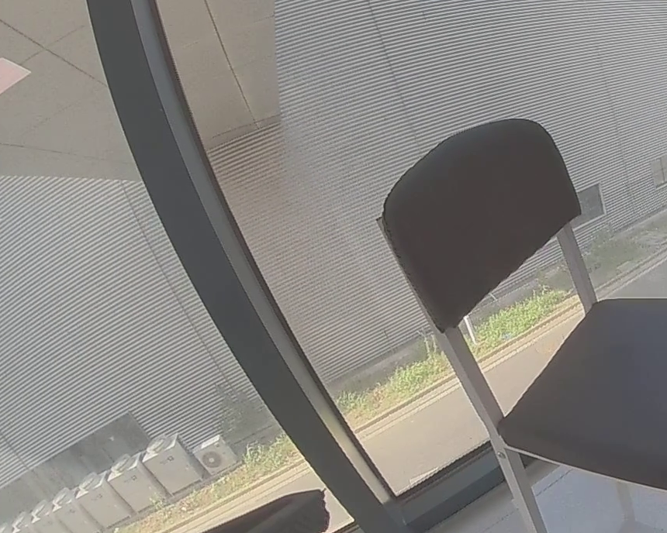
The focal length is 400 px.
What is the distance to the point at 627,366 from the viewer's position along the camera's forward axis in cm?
42.9

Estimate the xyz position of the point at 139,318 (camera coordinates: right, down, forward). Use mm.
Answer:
(-371, 91, 775)

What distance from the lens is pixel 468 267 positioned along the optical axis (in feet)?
1.562

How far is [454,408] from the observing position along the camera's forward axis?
88.3 cm

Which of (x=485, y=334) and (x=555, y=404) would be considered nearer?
(x=555, y=404)

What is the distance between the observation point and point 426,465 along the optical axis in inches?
35.38

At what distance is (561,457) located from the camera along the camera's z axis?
39.3cm

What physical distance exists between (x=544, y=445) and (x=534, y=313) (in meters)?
0.507

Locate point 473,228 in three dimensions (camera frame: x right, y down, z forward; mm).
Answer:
(174, -51, 489)

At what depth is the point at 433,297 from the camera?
0.458 meters

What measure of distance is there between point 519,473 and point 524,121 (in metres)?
0.564

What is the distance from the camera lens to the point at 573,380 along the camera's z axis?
46.9 centimetres

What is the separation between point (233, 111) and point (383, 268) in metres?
0.402

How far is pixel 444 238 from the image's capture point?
1.537 ft

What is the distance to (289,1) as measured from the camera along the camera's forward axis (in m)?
0.701

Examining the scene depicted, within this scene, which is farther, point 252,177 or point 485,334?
point 485,334

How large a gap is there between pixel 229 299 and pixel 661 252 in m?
1.116

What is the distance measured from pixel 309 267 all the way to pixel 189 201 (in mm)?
275

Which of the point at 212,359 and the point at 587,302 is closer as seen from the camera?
the point at 587,302

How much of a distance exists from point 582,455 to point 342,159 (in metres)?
0.635

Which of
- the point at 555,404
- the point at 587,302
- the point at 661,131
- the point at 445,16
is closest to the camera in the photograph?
the point at 555,404

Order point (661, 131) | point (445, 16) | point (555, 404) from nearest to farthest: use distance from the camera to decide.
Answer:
point (555, 404), point (445, 16), point (661, 131)

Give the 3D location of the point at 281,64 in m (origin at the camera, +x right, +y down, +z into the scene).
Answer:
(-0.112, -0.360, 0.721)
